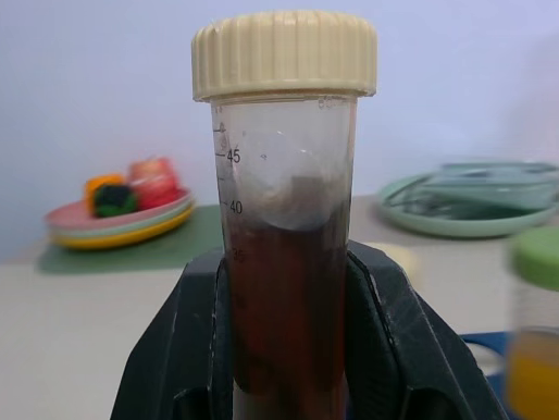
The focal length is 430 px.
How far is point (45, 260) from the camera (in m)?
0.548
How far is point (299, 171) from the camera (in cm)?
7.2
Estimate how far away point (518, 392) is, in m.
0.171
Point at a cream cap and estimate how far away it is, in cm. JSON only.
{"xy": [268, 51], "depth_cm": 6.6}
